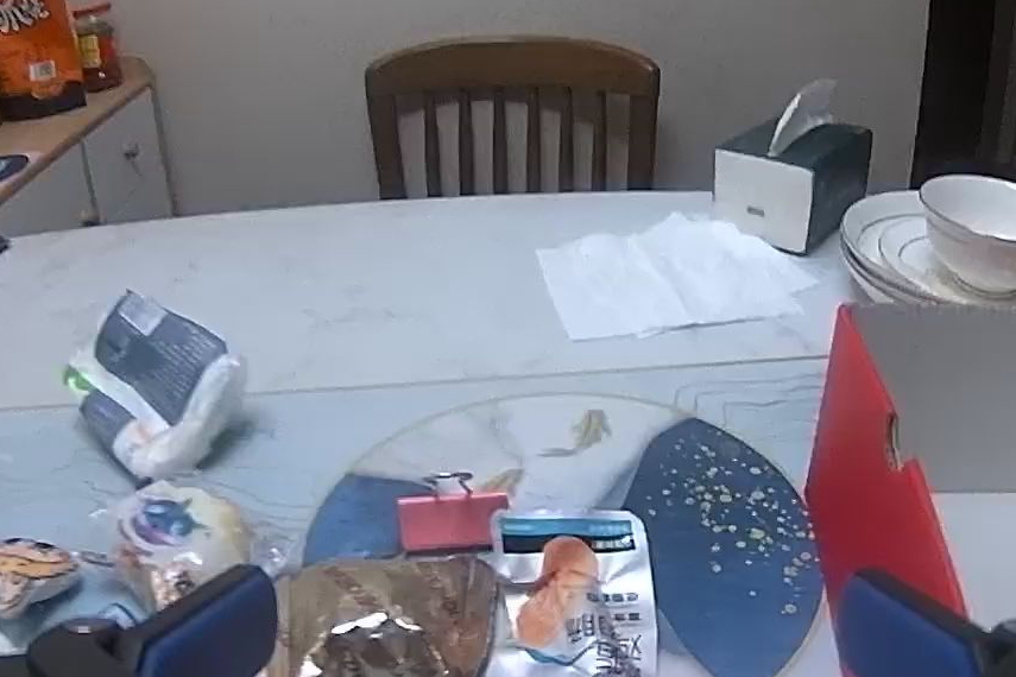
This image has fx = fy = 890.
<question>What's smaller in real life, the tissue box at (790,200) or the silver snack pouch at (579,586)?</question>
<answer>the silver snack pouch</answer>
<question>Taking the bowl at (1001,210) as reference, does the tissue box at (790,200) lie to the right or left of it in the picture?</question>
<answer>left</answer>
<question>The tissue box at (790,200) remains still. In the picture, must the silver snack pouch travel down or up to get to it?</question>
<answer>up</answer>
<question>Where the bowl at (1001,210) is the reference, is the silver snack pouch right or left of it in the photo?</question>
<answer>left</answer>
